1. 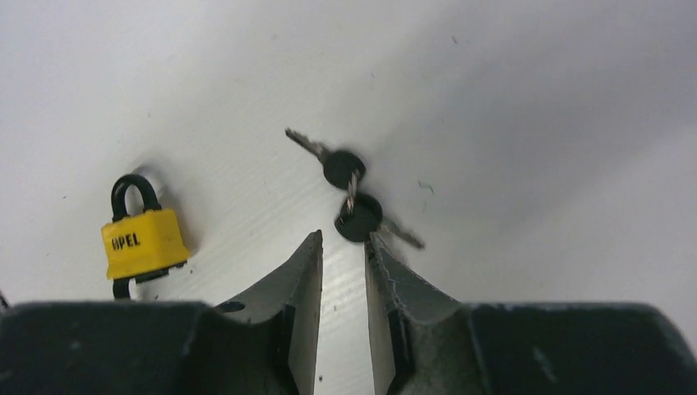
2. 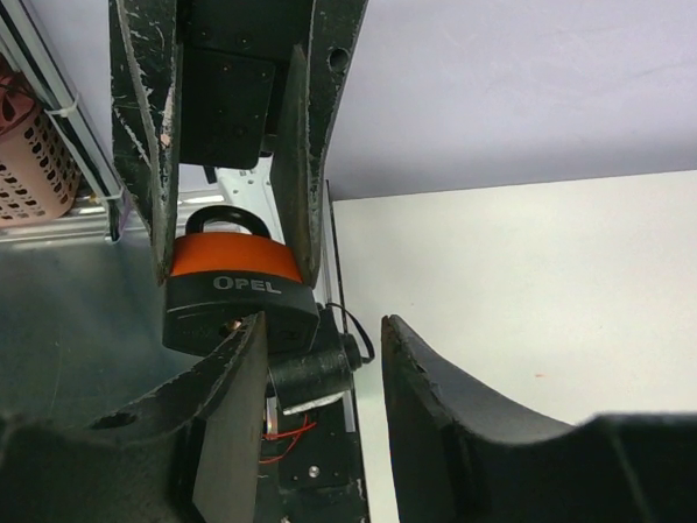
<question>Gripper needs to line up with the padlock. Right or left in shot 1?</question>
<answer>left</answer>
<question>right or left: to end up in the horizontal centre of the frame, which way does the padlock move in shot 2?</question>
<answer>right</answer>
